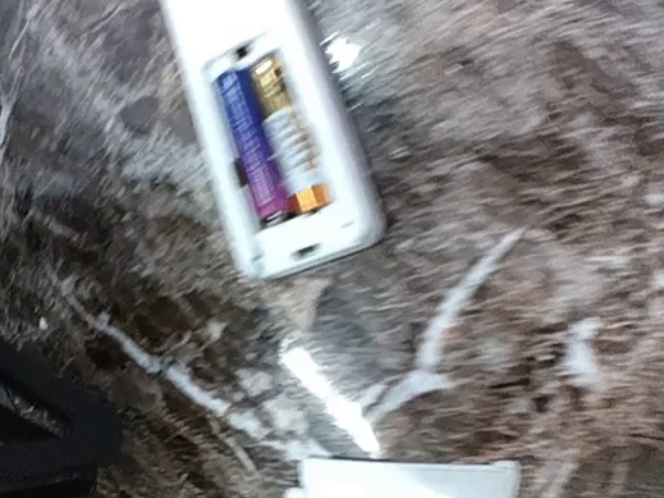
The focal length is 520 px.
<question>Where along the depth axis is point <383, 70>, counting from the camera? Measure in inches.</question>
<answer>6</answer>
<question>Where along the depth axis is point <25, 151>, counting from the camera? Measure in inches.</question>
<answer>7</answer>
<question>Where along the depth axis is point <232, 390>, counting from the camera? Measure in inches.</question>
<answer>6</answer>
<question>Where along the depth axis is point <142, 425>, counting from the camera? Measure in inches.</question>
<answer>6</answer>
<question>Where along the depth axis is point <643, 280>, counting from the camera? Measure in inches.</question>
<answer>5</answer>
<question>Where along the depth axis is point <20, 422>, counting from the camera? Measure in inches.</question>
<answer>6</answer>
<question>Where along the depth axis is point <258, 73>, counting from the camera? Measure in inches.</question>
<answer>5</answer>
